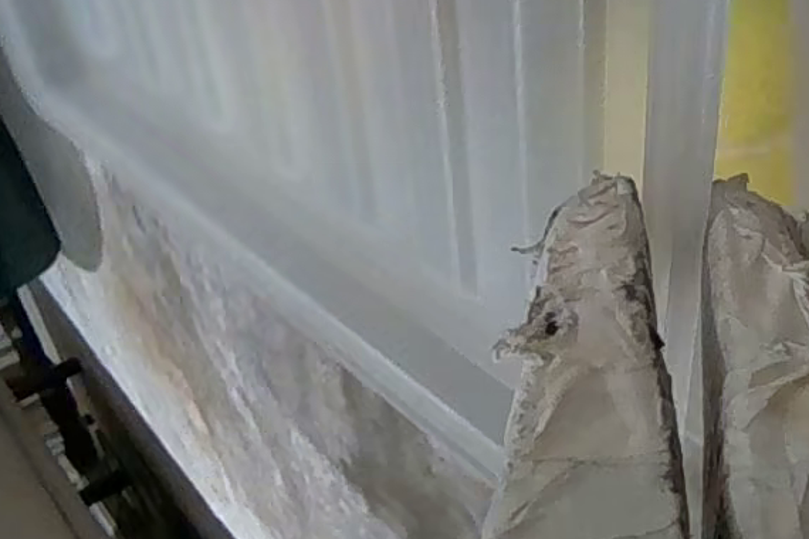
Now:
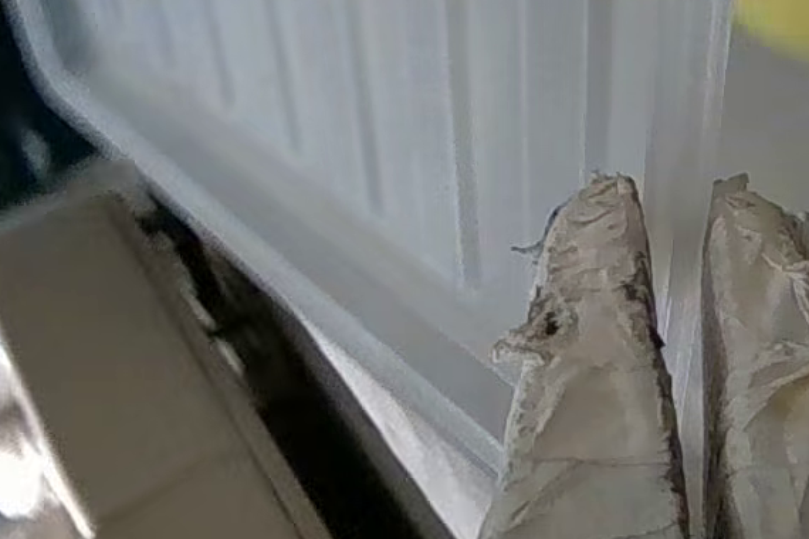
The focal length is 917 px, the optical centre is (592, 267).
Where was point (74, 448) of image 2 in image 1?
out of view
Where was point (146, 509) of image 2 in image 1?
out of view
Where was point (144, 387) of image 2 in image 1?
out of view
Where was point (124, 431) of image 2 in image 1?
out of view
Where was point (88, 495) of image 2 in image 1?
out of view
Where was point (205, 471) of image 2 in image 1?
out of view
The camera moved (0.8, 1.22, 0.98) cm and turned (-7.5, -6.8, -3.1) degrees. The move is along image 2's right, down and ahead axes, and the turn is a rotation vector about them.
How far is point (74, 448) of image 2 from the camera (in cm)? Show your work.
In image 1: out of view, so can't triangulate
Depth by eye ≈ 114.7 cm
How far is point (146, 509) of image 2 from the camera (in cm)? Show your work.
In image 1: out of view, so can't triangulate
Depth by eye ≈ 110.3 cm
